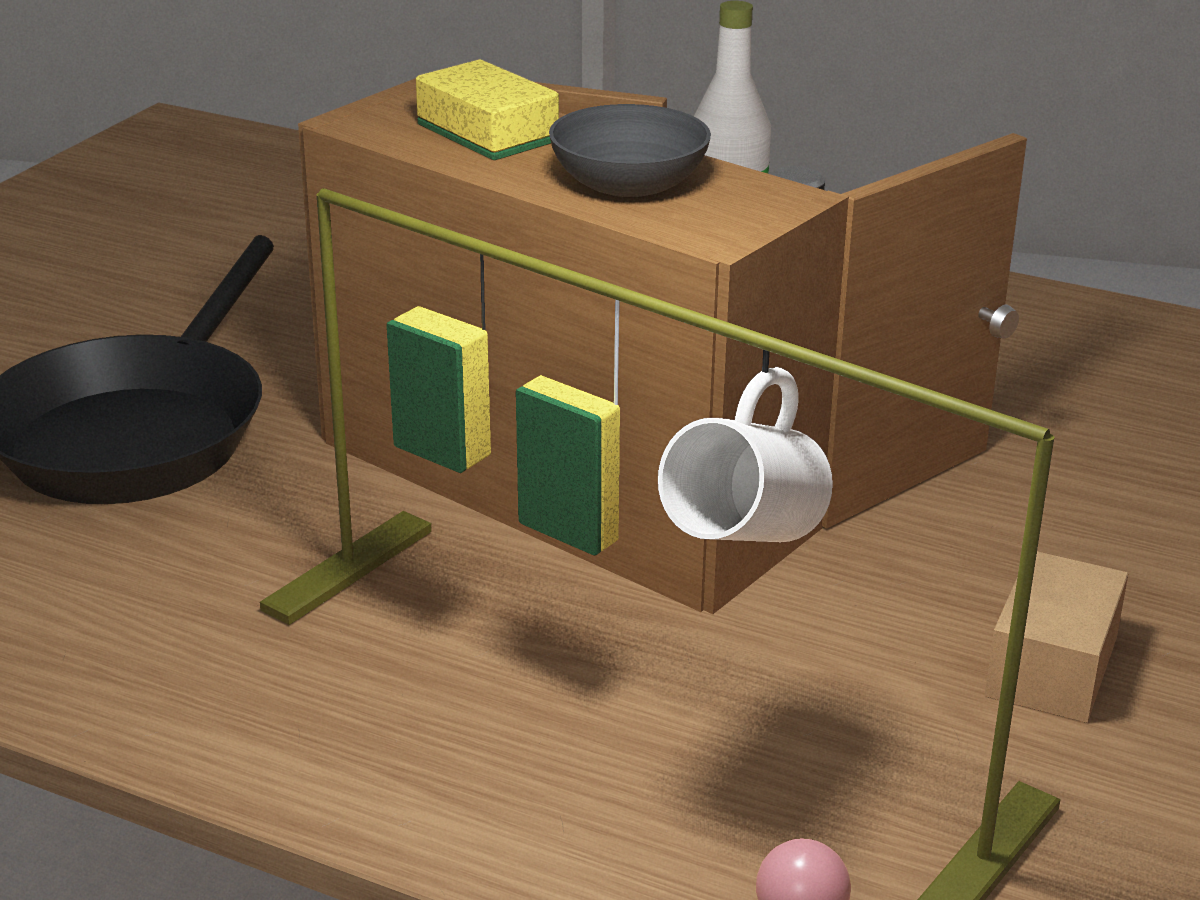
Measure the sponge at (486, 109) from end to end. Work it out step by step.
True size ≈ 11.5 cm
Opposite edges: (416, 79), (549, 136)
Size in pixels = √((549 − 416)² + (136 − 79)²) = 145 px
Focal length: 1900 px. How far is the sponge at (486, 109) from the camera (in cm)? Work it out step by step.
Depth = focal length × true size / size in pixels = 1900 × 11.5 / 145 = 150.7 cm
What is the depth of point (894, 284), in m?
1.457
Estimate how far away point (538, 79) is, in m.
3.806
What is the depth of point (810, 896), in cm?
111.3
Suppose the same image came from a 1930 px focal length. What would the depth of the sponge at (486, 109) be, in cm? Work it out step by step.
Depth = focal length × true size / size in pixels = 1930 × 11.5 / 145 = 153.1 cm
